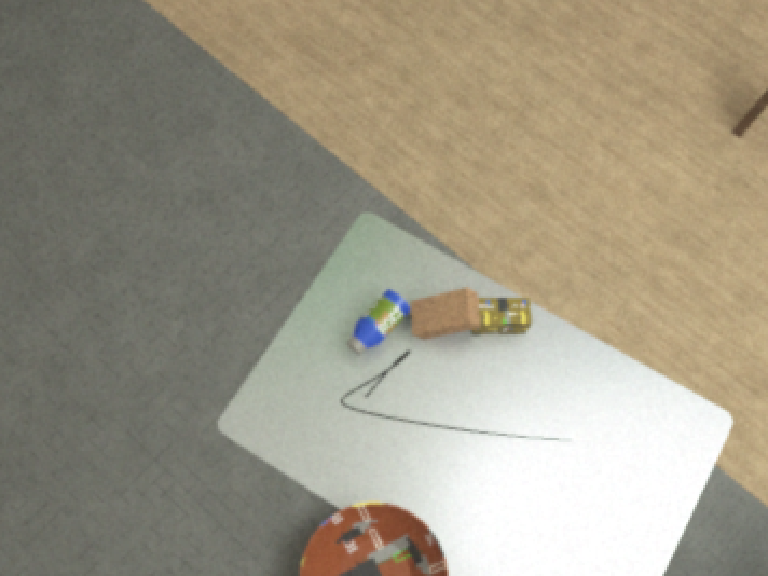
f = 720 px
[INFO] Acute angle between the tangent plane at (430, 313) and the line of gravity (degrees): 54°
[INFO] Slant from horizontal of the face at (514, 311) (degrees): 2°
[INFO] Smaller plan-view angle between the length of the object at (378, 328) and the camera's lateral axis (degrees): 49°
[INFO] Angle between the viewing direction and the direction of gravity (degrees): 21°
